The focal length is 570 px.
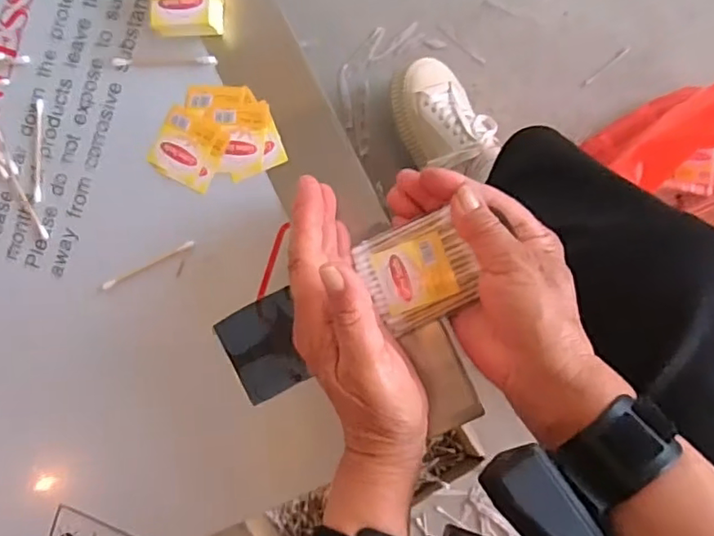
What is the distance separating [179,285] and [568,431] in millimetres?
248

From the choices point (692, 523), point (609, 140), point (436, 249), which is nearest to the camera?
point (692, 523)

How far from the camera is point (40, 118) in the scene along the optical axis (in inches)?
15.07

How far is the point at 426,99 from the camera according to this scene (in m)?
0.727

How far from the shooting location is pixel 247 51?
0.373 m

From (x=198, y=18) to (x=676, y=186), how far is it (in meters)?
0.549

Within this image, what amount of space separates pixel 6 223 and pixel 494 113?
636 mm

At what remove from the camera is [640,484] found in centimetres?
27.3

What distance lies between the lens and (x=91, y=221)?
0.381m

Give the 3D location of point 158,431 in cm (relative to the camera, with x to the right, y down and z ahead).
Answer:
(-13.5, 11.1, 37.5)

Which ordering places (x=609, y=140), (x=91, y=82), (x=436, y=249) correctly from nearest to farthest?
(x=436, y=249)
(x=91, y=82)
(x=609, y=140)

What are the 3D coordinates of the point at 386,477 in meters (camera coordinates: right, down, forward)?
(0.014, 0.105, 0.286)

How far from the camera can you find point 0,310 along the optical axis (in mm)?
378

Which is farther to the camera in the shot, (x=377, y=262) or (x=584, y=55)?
(x=584, y=55)

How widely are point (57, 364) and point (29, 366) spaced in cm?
2.2

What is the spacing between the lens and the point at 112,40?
380 mm

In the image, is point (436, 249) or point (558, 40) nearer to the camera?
point (436, 249)

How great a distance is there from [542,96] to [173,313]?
0.621 m

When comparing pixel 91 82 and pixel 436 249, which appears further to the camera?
pixel 91 82

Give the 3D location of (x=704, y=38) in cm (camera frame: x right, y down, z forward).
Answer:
(43.8, -29.0, 75.1)

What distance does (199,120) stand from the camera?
1.213ft

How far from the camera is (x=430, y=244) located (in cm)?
34.1

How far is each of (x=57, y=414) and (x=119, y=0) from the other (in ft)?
0.953
